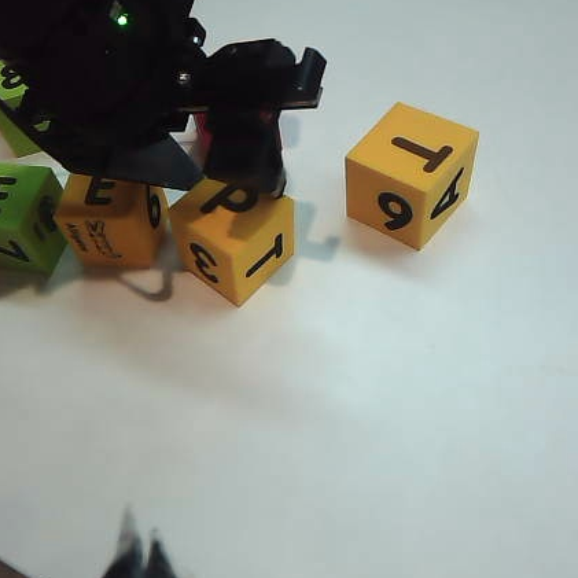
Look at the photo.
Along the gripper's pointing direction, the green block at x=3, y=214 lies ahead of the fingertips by 11.2 inches.
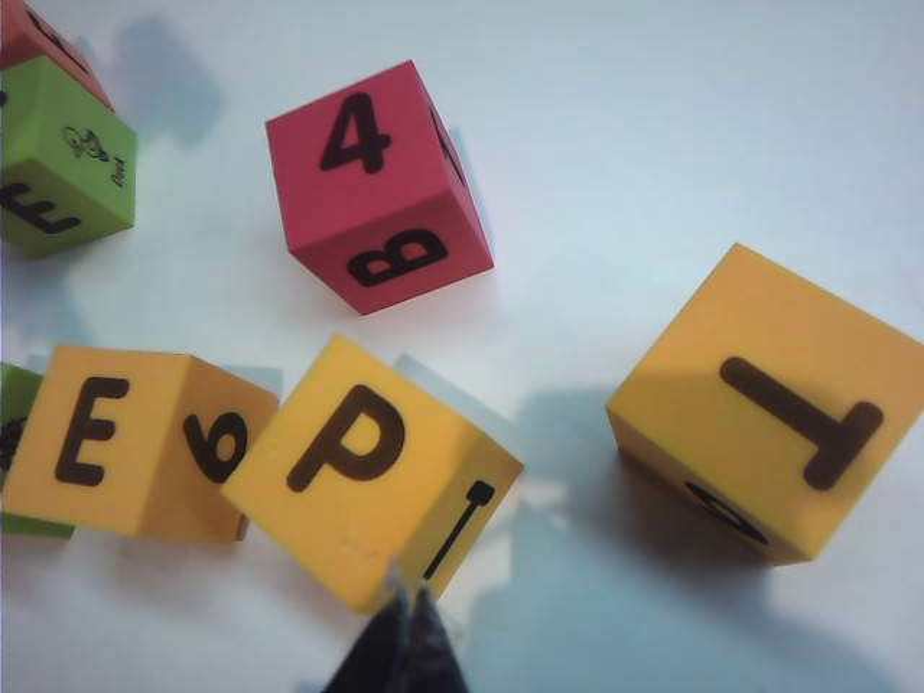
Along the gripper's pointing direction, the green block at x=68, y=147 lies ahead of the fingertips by 7.4 inches.
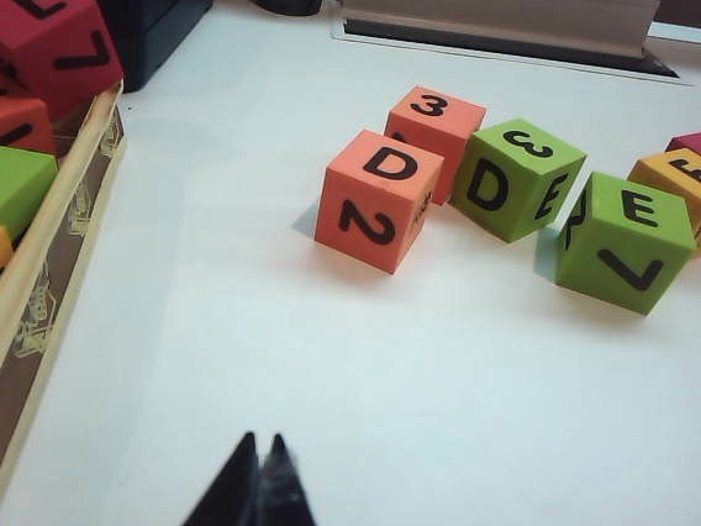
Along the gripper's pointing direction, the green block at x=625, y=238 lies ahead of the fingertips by 7.4 inches.
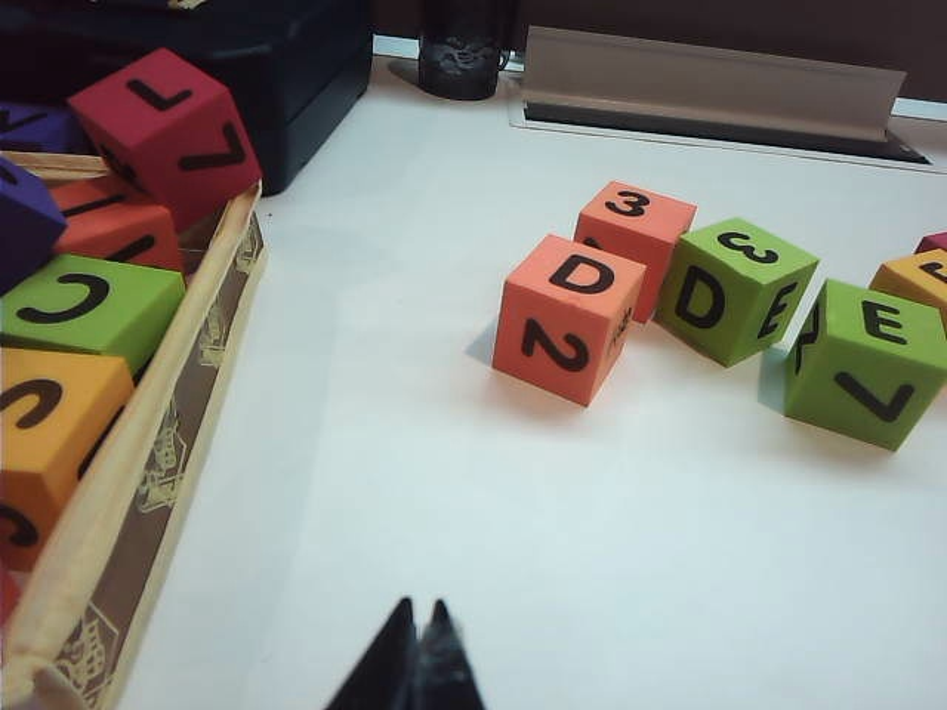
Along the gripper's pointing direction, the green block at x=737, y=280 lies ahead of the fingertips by 9.2 inches.
